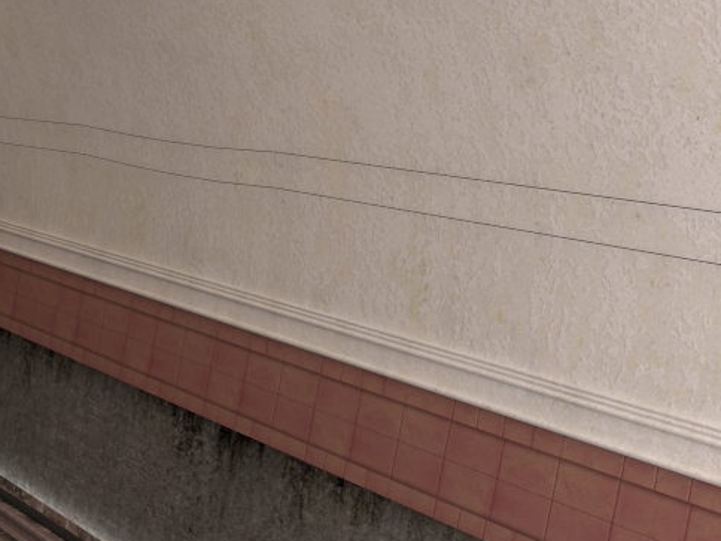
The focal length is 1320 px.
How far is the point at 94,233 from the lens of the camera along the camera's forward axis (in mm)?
10593

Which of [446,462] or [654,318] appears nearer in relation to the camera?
[654,318]

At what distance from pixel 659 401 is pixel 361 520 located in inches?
92.6

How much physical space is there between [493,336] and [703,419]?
1385mm

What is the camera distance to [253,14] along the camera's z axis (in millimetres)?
8142

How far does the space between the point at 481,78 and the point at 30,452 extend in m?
6.16

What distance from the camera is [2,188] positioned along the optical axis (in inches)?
472

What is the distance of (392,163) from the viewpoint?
764cm

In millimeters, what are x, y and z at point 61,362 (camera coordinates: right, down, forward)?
(-2505, 775, 11012)

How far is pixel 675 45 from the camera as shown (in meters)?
5.78

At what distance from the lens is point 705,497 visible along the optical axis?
6.03 metres

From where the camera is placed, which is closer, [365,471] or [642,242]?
[642,242]

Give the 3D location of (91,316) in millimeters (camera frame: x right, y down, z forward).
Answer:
(-2151, 369, 10510)

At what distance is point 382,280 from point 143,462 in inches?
119

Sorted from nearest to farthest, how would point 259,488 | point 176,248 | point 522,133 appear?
point 522,133, point 259,488, point 176,248

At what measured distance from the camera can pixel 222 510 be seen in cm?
902

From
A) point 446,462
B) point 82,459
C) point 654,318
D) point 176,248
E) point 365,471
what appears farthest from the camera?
point 82,459

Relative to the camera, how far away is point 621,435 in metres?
6.40

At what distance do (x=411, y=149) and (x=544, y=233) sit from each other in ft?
3.49

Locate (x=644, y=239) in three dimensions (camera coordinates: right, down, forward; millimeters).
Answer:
(1342, -148, 6291)

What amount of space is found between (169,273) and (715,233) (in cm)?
475

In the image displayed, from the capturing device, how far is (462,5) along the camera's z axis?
6.67 m

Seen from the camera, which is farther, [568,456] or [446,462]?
[446,462]
